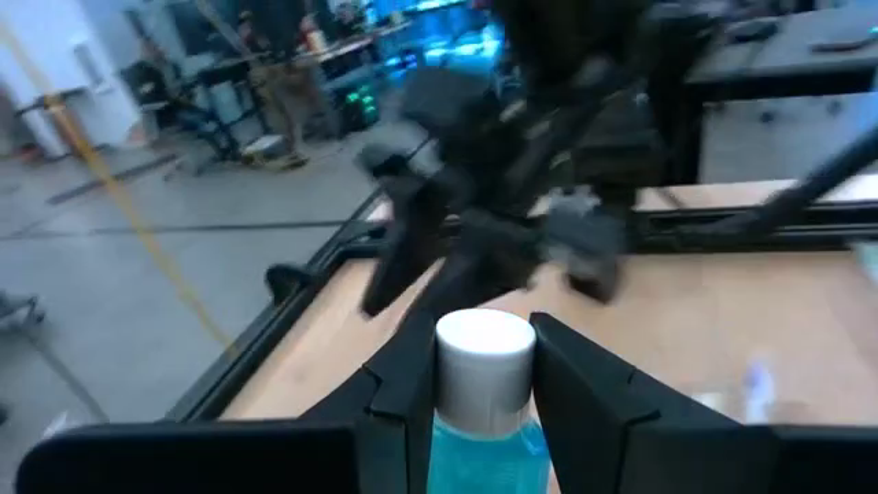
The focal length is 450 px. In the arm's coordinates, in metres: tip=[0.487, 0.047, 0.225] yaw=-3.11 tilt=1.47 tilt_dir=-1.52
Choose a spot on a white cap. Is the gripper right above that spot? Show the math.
White cap: pixel (483, 356)
Spot straight below the gripper: (483, 328)
Gap right in the image ≈ -0.001 m
Gap up in the image ≈ -0.019 m
Image right, in the arm's axes = (cos(yaw), sin(yaw)) = (cos(-3.11), sin(-3.11)) = (-1.000, -0.032)
Image up, in the arm's axes = (-sin(yaw), cos(yaw)) = (0.032, -1.000)
Move = gap right * image right + gap up * image up = -0.001 * (-1.000, -0.032) + (-0.019) * (0.032, -1.000) = (0.000, 0.019) m
Target = tip + move = (0.487, 0.047) + (0.000, 0.019) = (0.487, 0.066) m
Length of the move = sqrt(0.000^2 + 0.019^2) = 0.019 m
Lined up (within 0.02 m)? 0.019 < 0.02, so yes
